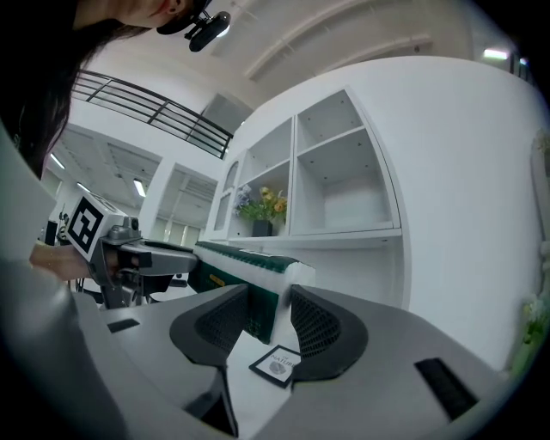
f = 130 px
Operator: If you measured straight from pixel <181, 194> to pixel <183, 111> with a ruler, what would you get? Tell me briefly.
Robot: Straight line: 1909 millimetres.
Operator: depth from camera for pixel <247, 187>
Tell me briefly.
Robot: 647 millimetres from the camera.
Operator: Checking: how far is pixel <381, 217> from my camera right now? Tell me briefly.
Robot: Close to 398 millimetres.
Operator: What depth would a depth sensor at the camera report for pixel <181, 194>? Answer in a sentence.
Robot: That's 2808 millimetres.
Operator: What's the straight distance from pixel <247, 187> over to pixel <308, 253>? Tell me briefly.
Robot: Best guess: 442 millimetres.
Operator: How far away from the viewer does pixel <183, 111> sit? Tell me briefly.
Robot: Somewhere near 1850 millimetres.
